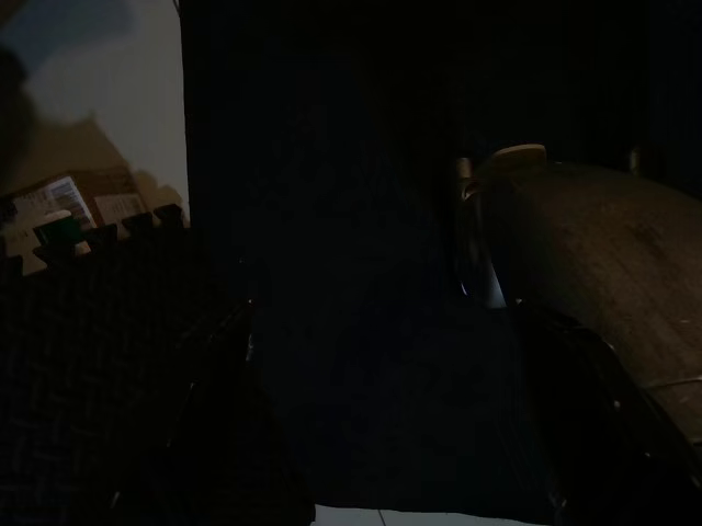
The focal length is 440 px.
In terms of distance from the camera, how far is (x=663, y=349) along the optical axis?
106 millimetres

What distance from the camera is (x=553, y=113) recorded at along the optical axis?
597 mm

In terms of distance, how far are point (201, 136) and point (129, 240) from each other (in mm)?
176

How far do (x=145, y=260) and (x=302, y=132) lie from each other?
263mm

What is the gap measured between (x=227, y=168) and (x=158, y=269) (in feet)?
0.55

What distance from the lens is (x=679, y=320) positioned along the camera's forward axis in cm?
10.9

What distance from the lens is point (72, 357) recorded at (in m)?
0.43

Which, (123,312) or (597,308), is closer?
(597,308)

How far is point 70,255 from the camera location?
18.44 inches

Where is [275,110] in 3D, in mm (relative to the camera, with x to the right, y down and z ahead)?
(-100, -203, 610)

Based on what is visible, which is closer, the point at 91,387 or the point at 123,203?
the point at 91,387

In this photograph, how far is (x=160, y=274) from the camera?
56.8 cm

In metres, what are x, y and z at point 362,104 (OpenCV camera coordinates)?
(0.018, -0.209, 0.606)

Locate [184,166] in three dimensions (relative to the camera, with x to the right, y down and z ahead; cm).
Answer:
(-22.8, -13.0, 62.2)

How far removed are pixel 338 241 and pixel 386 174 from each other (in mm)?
117

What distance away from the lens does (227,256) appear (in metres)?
0.66

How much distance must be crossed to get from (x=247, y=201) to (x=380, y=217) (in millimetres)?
190

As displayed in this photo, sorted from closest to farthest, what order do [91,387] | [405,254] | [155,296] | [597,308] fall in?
[597,308], [91,387], [155,296], [405,254]

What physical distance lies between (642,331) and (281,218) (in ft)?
1.86

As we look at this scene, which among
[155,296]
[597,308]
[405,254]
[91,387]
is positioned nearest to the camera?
[597,308]

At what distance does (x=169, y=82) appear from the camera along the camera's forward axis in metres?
0.60

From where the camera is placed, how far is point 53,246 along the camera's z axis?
0.47 m

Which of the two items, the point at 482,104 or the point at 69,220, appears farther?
the point at 482,104
